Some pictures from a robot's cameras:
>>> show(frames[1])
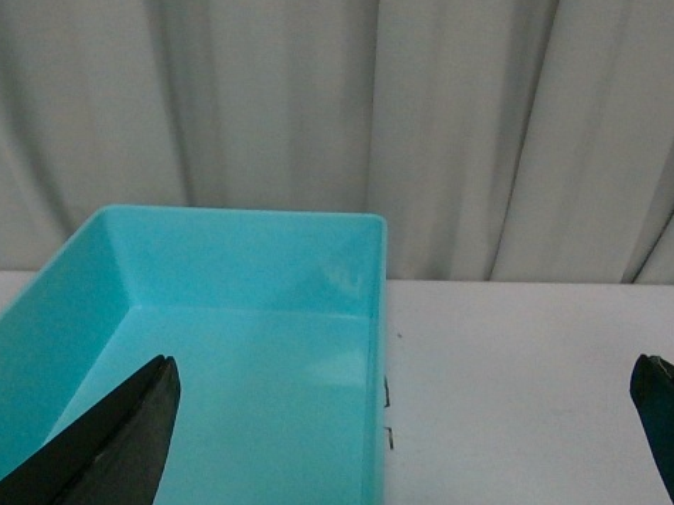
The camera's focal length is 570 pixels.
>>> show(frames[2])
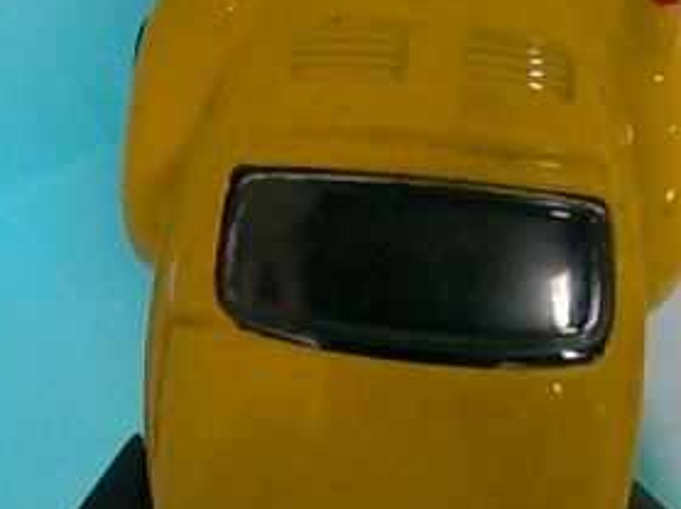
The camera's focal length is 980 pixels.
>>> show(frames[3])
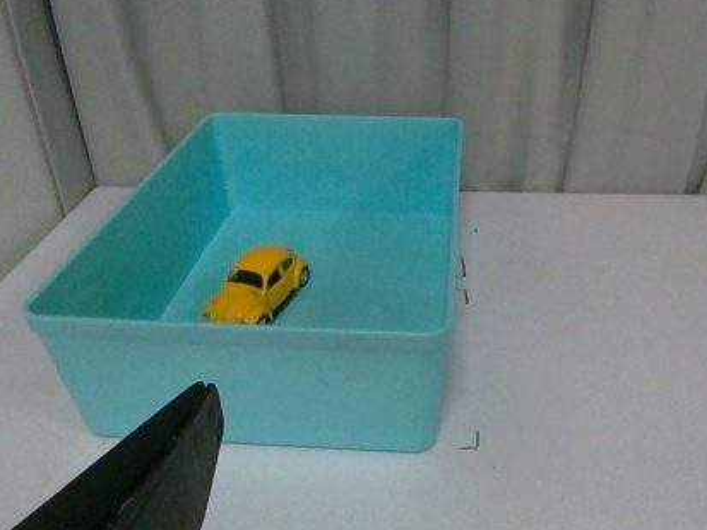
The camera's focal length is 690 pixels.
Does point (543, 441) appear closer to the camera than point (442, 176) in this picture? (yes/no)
Yes
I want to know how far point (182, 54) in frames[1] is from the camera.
Point (182, 54) in frames[1] lies at roughly 446 millimeters from the camera.
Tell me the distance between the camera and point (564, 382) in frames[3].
The camera depth at point (564, 382) in frames[3] is 464 millimeters.
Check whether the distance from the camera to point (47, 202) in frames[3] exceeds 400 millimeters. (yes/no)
Yes
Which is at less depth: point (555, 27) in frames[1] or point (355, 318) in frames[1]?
In the depth comparison of point (555, 27) in frames[1] and point (355, 318) in frames[1], the closer one is point (555, 27) in frames[1].
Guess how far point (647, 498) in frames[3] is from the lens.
Measured from the camera, point (647, 498) in frames[3] is 380 millimeters away.
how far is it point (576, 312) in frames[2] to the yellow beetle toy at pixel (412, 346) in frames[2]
The actual distance between point (576, 312) in frames[2] and the yellow beetle toy at pixel (412, 346) in frames[2] is close to 11 millimeters.
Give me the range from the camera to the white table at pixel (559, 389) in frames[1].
Seen from the camera, the white table at pixel (559, 389) in frames[1] lies at a depth of 442 millimeters.
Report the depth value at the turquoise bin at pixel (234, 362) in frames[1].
The z-distance from the camera to the turquoise bin at pixel (234, 362) in frames[1] is 461 millimeters.
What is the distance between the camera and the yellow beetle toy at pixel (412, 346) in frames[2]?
The camera sees the yellow beetle toy at pixel (412, 346) in frames[2] at a depth of 67 millimeters.
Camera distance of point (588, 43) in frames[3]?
The z-distance from the camera to point (588, 43) in frames[3] is 574 millimeters.
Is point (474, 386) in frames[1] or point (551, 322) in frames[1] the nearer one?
Of the two, point (474, 386) in frames[1] and point (551, 322) in frames[1], the one nearest the camera is point (474, 386) in frames[1].
